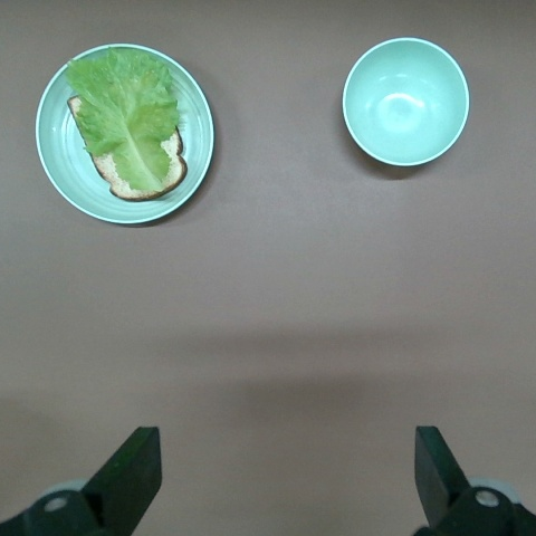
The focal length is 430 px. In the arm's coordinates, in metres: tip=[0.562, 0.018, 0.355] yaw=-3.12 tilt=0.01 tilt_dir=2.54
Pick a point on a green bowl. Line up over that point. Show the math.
Green bowl: pixel (405, 95)
Spot straight below the gripper: (305, 295)
Offset right in the image ≈ 0.122 m
Offset up in the image ≈ 0.232 m
Image right, in the arm's axes = (cos(yaw), sin(yaw)) = (cos(-3.12), sin(-3.12)) = (-1.000, -0.022)
Image up, in the arm's axes = (-sin(yaw), cos(yaw)) = (0.022, -1.000)
Move = offset right × image right + offset up × image up = 0.122 × (-1.000, -0.022) + 0.232 × (0.022, -1.000) = (-0.117, -0.235) m
New position = tip + move = (0.562, 0.018) + (-0.117, -0.235) = (0.445, -0.217) m
Length of the move = √((-0.117)² + (-0.235)²) = 0.263 m
Lined up before moving (within 0.02 m)? 0.263 ≥ 0.02, so no
